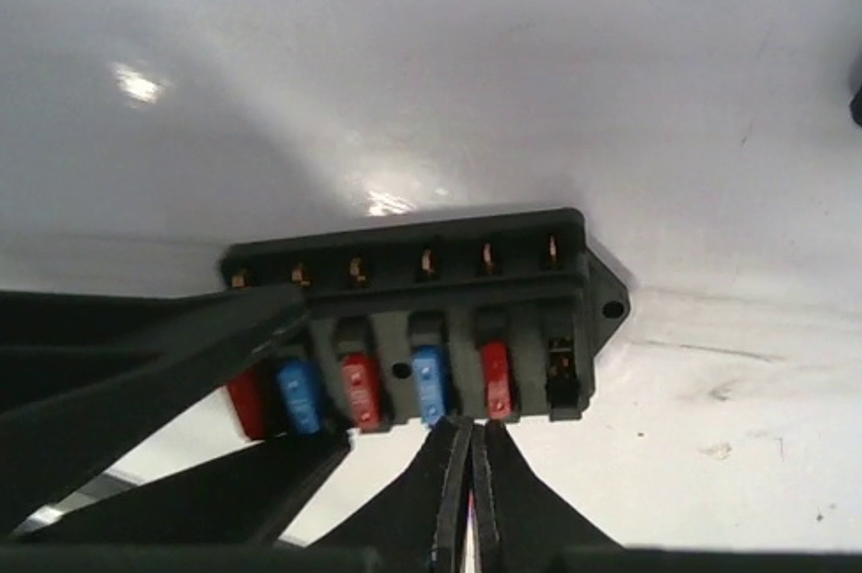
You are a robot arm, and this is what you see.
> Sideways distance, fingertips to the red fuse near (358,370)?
Left: 23mm
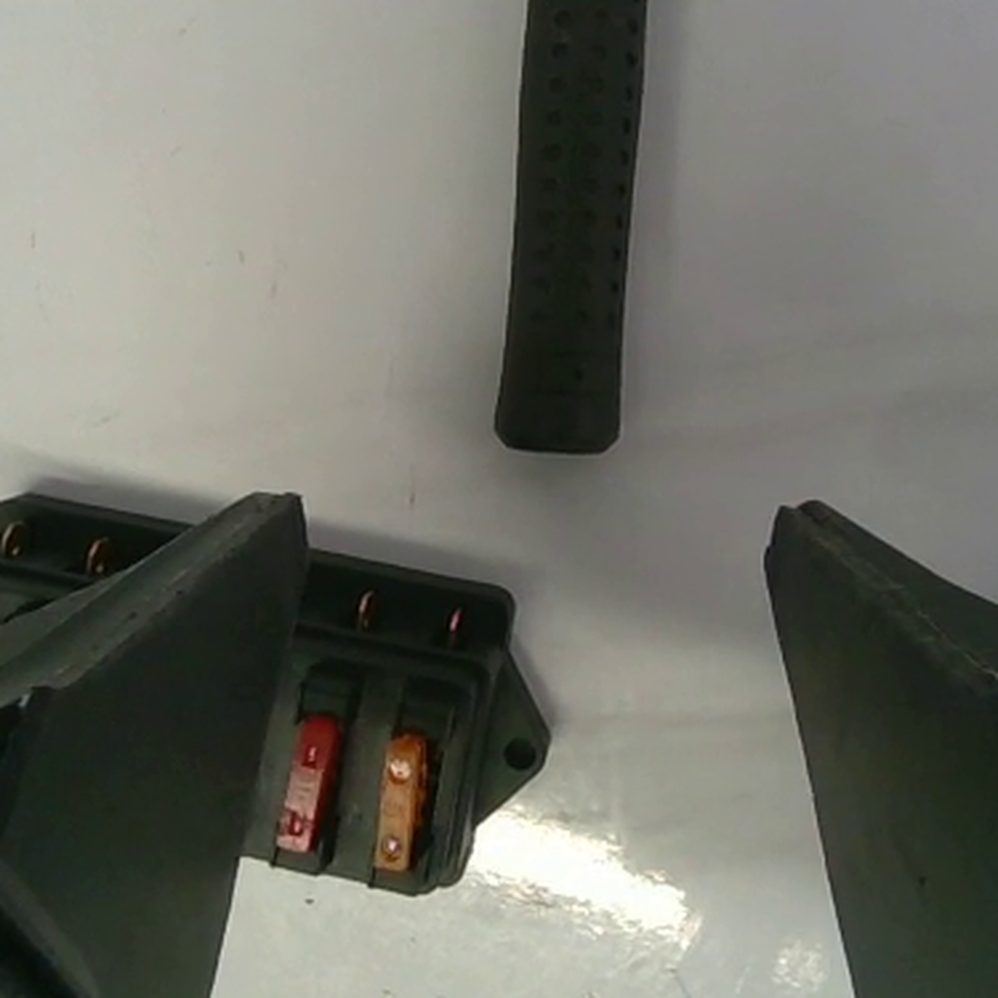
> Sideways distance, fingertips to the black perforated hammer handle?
Right: 10mm
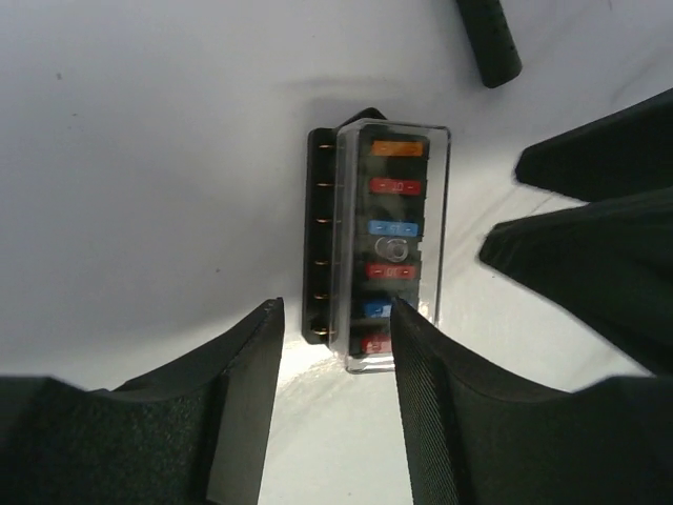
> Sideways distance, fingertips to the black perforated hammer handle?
Right: 78mm
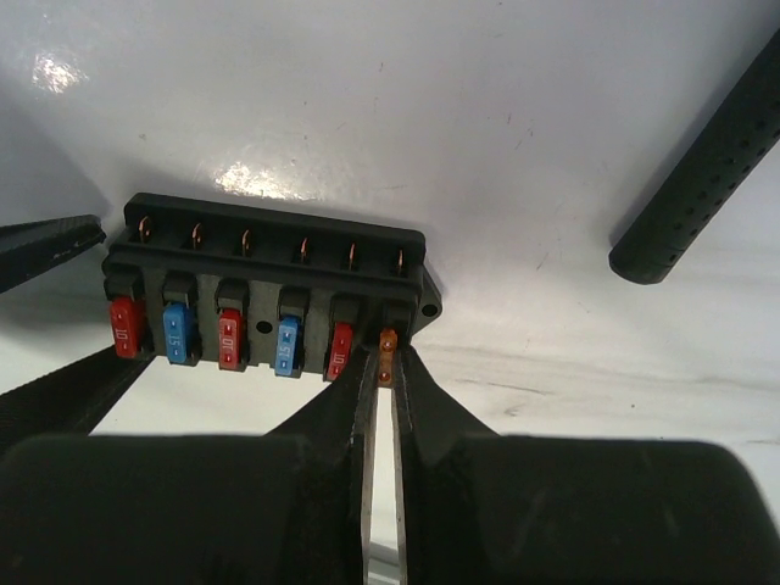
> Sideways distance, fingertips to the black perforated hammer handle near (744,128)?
Right: 99mm
